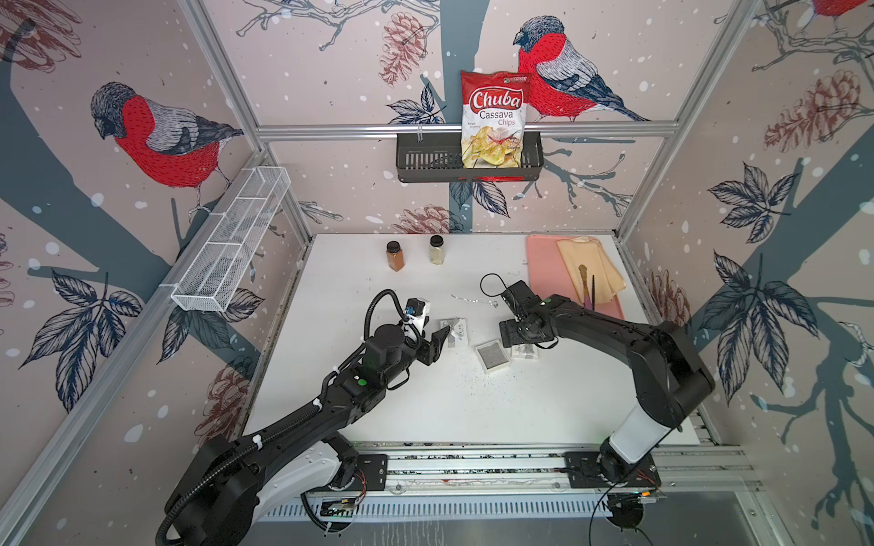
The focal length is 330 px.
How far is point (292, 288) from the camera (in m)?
1.148
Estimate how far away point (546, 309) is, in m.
0.661
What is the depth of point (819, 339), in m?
0.596
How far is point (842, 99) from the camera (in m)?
0.551
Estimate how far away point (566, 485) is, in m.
0.736
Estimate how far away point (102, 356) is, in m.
0.546
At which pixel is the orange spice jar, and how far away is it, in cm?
(395, 256), 106.7 cm
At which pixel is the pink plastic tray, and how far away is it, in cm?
(551, 271), 110.8 cm
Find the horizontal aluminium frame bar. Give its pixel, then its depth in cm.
(622, 129), 93.5 cm
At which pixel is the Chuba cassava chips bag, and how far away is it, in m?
(494, 105), 0.845 m
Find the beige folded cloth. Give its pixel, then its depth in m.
(579, 250), 1.163 m
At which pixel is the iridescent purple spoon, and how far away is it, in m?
(582, 268), 1.112 m
